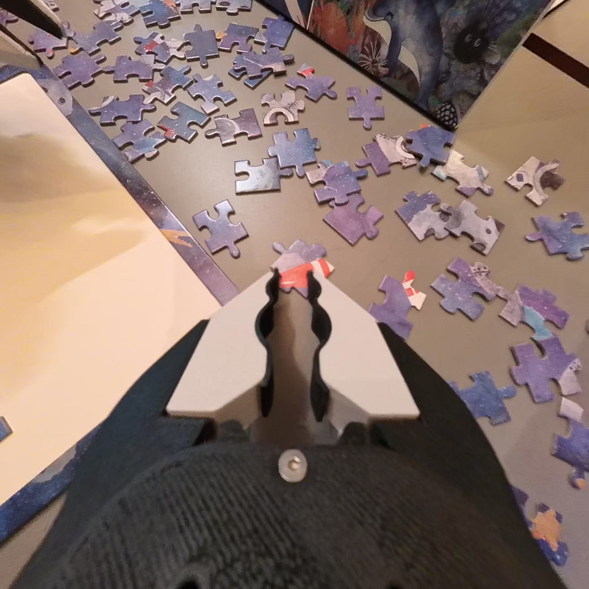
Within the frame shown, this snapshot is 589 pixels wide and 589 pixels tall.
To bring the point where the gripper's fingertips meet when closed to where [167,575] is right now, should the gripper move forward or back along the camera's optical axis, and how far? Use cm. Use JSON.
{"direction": "back", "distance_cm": 11.5}

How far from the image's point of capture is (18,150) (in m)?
0.181

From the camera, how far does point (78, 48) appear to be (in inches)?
8.17

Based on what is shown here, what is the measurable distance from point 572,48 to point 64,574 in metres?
0.404

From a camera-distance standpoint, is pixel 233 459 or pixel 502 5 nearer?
pixel 233 459

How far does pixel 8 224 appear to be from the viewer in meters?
0.165

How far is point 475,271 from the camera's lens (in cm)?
15.4

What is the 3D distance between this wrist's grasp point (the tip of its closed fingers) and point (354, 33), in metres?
0.195

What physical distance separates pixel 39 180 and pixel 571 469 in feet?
1.202

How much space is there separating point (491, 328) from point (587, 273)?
0.075 metres

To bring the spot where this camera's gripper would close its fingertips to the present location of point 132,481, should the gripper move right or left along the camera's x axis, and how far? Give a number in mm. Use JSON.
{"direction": "left", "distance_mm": 33}

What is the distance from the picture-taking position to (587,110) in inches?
7.45

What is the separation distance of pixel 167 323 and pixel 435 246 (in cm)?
17.6

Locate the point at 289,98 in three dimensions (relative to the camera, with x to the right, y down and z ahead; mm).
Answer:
(-4, -154, 194)

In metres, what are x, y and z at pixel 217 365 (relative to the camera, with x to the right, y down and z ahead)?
(-0.024, 0.022, 0.076)

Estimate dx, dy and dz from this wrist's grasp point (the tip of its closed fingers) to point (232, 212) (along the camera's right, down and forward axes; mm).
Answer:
(-42, -41, 16)

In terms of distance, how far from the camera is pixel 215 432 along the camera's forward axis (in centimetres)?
6.3

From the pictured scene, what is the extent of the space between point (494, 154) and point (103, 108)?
0.971ft

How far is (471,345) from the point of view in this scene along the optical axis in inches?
5.69

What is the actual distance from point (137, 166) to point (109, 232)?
5.5 centimetres

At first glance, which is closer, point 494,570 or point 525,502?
point 494,570

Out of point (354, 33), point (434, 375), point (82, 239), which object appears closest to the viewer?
point (434, 375)

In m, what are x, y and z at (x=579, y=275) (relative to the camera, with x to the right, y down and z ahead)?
(0.179, -0.012, 0.155)

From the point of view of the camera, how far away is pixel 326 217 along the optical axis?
0.543ft

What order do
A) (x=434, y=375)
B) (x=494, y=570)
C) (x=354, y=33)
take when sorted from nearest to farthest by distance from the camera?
1. (x=494, y=570)
2. (x=434, y=375)
3. (x=354, y=33)

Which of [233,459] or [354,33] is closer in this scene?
[233,459]

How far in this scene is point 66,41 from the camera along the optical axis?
210mm
